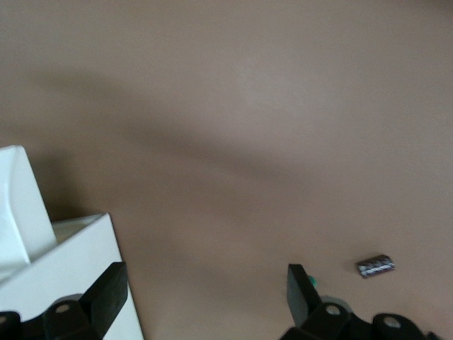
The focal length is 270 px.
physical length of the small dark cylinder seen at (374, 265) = 6.9 cm
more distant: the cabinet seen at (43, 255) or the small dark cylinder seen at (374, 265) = the small dark cylinder
